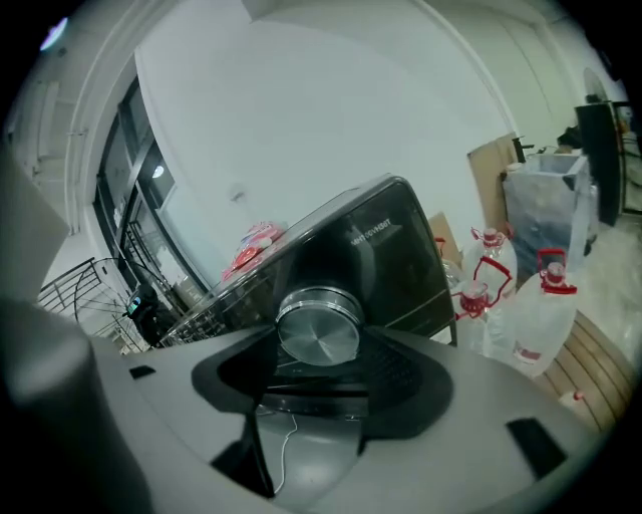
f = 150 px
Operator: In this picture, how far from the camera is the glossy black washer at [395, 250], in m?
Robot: 0.090 meters
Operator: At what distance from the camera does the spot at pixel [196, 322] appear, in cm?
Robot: 11.3 centimeters
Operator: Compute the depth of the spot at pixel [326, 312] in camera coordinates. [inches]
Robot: 3.3 inches
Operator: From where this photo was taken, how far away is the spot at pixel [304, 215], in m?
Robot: 0.814 meters
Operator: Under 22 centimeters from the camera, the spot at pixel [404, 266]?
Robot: yep
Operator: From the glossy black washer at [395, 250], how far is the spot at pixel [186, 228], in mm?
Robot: 1910 millimeters
